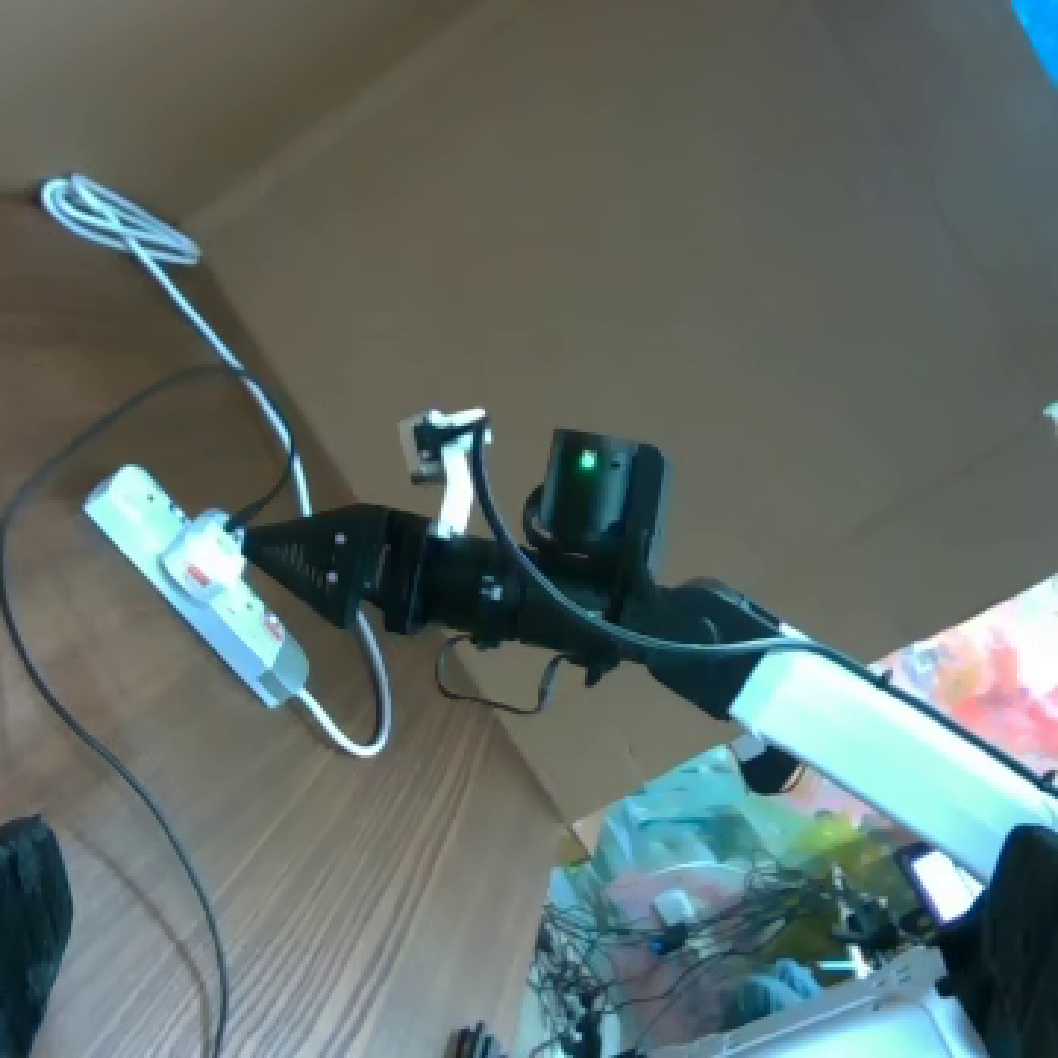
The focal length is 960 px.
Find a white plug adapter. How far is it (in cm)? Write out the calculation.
Pixel: (183, 548)
Edges: (116, 473), (305, 675)
Size in the image = √((305 - 116)² + (675 - 473)²) = 277 px
Physical size ≈ 20.0 cm
Distance from the camera = focal length · physical size / size in the image = 960 · 20.0 / 277 = 69.3 cm
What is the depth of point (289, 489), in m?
0.909
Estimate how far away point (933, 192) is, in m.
0.882
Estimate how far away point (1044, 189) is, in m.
0.865
